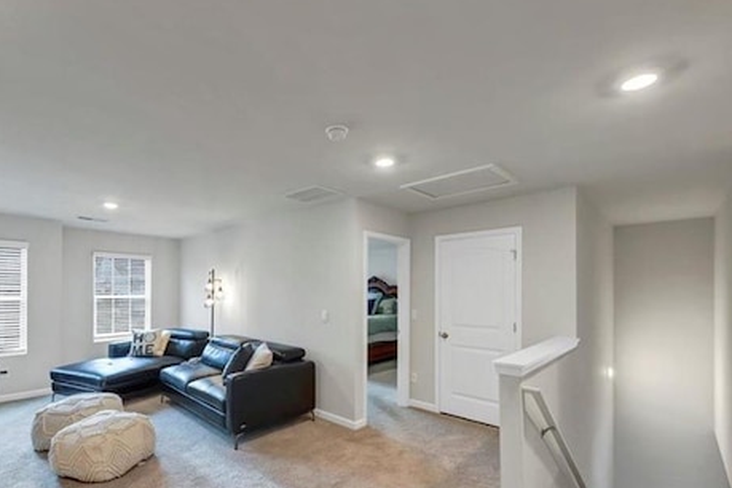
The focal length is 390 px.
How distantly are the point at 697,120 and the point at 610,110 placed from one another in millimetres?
616

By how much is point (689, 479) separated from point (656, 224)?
323cm

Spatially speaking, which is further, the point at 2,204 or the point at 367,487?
the point at 2,204

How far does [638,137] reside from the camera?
2832 mm

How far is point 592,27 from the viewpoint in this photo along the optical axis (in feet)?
5.42

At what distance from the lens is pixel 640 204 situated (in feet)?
15.6

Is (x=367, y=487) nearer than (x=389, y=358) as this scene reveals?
Yes

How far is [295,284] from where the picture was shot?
4.56 m

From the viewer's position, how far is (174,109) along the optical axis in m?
2.10

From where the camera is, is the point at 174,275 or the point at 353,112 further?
the point at 174,275

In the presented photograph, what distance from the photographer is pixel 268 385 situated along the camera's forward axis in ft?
11.7

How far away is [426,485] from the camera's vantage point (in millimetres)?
2774

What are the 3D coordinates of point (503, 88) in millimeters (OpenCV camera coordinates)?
(647, -745, 2080)

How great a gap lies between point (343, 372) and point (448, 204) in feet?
7.20

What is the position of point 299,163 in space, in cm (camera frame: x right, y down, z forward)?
(-54, -60, 304)

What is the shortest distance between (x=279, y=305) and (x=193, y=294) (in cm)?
259

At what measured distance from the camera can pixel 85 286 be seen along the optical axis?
5.59m

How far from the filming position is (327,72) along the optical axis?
1.84 meters

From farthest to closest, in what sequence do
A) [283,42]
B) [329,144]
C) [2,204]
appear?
[2,204], [329,144], [283,42]

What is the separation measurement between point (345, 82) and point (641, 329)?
570 cm

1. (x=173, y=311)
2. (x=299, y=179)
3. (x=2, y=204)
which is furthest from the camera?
(x=173, y=311)

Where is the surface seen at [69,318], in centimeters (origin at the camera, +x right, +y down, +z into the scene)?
(-453, 113, 536)

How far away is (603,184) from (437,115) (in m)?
2.35
